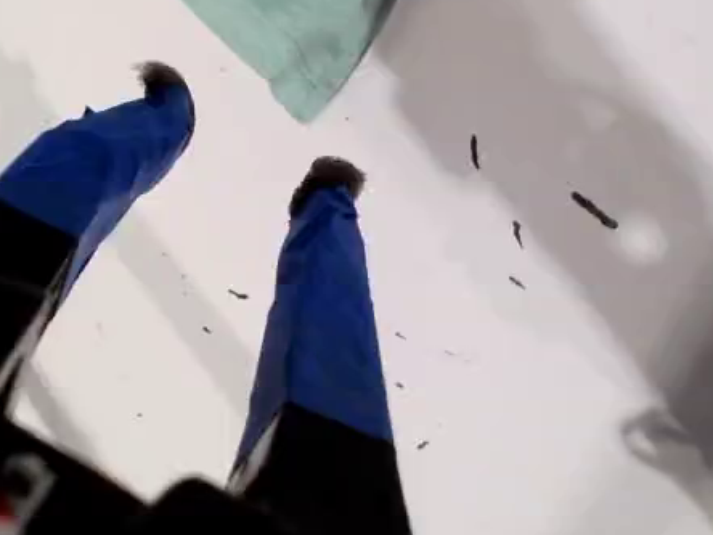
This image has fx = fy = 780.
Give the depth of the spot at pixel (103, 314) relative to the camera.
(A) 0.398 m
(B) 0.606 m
A
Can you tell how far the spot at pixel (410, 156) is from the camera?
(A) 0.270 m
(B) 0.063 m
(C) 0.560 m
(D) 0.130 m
A
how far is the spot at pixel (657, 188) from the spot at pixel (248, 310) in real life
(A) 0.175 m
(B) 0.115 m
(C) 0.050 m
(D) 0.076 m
A
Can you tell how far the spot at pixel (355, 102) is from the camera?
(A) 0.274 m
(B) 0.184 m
A
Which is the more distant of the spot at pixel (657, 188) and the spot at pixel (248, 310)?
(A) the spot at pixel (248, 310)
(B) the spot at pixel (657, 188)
A
